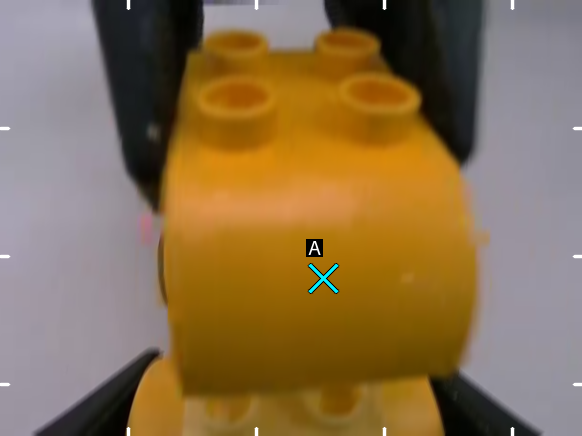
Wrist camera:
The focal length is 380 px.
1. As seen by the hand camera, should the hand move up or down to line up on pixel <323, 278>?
Up
